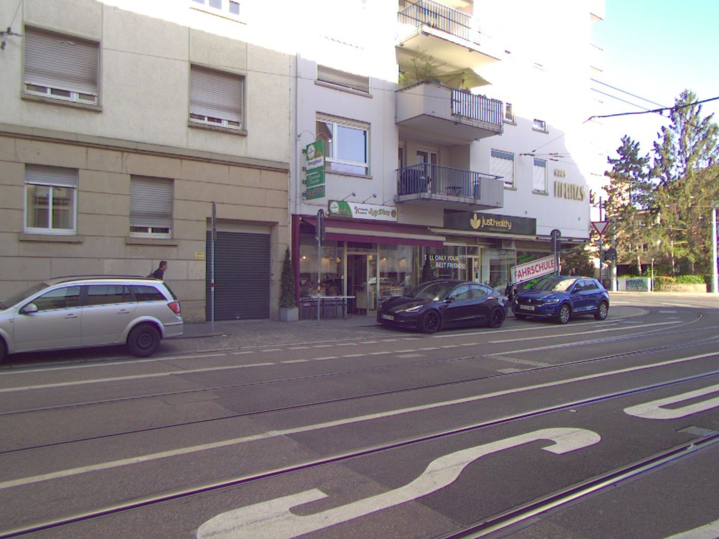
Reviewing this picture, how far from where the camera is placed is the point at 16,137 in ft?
38.5

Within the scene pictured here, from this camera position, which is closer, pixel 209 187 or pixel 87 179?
pixel 87 179

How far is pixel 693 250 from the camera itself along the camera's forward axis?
193 feet

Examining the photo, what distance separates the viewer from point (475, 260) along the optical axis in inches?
941

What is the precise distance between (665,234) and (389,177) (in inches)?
2042

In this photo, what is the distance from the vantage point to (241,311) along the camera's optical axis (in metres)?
15.8

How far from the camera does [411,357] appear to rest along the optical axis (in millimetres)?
9310

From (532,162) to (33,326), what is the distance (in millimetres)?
21751

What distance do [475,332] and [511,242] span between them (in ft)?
37.5

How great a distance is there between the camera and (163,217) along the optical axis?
14165mm

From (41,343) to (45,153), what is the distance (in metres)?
5.57

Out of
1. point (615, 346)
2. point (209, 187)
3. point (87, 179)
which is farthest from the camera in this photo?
point (209, 187)

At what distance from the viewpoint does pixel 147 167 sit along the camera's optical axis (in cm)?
1366

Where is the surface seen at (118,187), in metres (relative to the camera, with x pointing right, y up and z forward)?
(-6.31, 2.06, 13.20)

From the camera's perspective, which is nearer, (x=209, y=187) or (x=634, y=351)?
(x=634, y=351)

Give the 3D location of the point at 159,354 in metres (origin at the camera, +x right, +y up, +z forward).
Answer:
(-3.85, -1.57, 9.78)

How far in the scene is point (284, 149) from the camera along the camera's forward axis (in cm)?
1643

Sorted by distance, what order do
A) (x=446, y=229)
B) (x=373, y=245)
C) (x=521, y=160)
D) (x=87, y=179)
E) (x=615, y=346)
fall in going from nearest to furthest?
(x=615, y=346), (x=87, y=179), (x=373, y=245), (x=446, y=229), (x=521, y=160)

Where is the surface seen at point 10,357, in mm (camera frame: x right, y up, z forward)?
(-6326, -1530, 9001)

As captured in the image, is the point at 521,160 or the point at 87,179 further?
the point at 521,160

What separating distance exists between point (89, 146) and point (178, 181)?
2426 mm

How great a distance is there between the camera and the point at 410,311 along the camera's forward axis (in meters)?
14.9

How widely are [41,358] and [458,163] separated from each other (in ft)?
57.2
